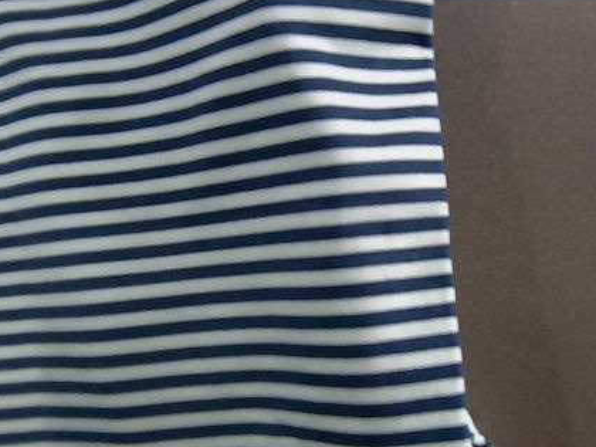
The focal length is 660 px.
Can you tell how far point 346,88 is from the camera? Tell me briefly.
It's 15.5 cm away.
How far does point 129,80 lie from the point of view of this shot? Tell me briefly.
Point 129,80 sits about 17.7 cm away.
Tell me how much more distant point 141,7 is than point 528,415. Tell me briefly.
That's about 2.5 cm.
